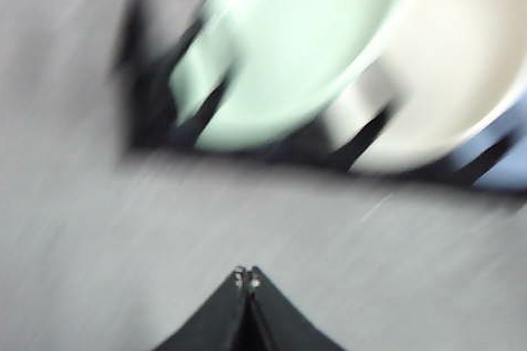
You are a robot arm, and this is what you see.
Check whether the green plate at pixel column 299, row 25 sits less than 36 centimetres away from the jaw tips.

yes

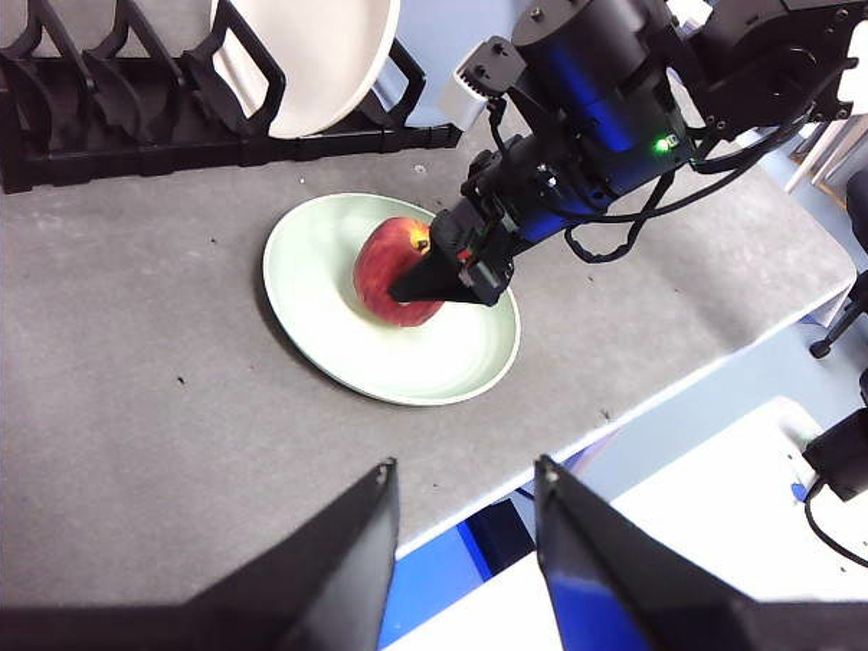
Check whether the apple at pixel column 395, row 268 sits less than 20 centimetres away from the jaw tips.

no

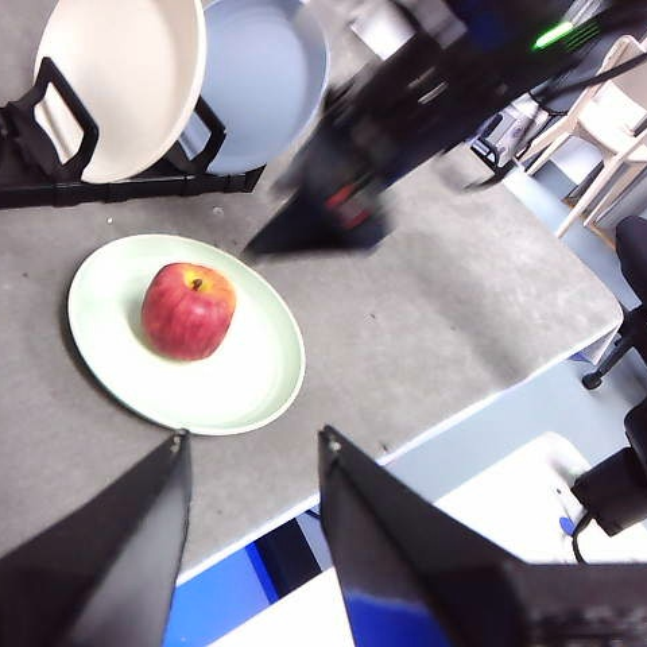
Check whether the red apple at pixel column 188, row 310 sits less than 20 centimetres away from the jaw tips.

no

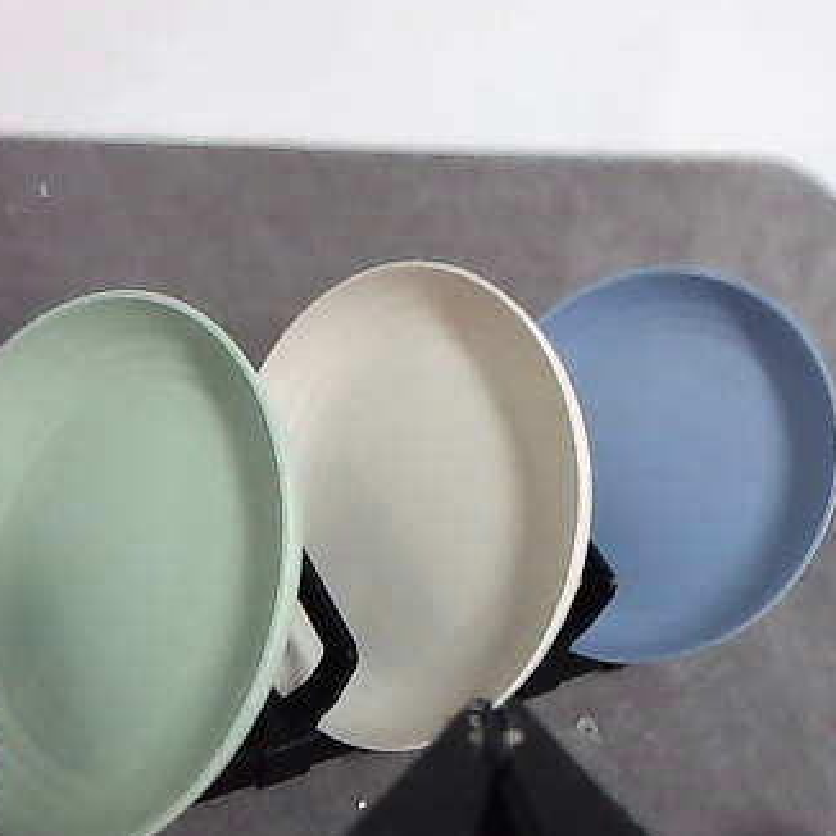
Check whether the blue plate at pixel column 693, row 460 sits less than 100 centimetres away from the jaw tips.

yes

